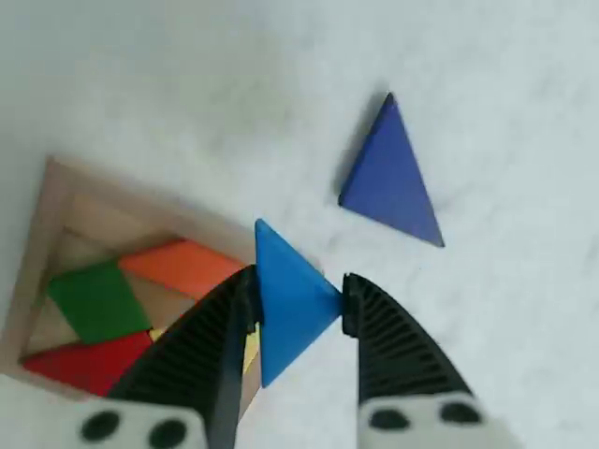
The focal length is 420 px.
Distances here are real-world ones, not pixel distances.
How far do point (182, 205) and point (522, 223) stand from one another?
14.0 cm

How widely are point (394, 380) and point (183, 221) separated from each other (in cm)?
11.1

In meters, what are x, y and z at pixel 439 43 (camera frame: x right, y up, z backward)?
(0.045, 0.063, -0.148)

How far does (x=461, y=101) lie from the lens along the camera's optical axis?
0.156 m

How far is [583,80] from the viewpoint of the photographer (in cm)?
15.2

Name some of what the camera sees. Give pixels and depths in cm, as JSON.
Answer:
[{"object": "light-blue triangle", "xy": [285, 310], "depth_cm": 12.4}]

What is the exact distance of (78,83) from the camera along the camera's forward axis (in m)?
0.156

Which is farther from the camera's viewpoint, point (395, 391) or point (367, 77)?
point (367, 77)

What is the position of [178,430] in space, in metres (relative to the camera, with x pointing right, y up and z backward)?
(-0.023, -0.035, -0.073)

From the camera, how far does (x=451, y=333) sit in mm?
197

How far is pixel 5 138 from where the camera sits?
0.165 m

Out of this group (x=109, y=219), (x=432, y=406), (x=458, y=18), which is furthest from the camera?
(x=109, y=219)

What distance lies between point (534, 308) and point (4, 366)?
0.817ft

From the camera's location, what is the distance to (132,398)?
0.263ft

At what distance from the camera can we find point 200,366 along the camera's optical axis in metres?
0.090

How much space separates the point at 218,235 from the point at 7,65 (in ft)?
0.323

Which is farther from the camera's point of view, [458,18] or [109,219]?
[109,219]

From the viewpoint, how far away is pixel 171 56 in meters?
0.152
